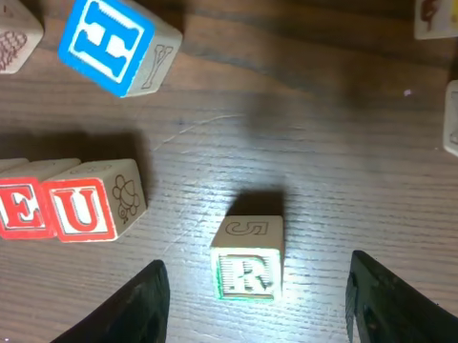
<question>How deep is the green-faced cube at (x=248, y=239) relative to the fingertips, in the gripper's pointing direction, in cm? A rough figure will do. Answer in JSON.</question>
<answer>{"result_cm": 4}</answer>
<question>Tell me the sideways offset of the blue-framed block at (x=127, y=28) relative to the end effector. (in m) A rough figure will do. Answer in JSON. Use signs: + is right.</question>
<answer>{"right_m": -0.04}</answer>
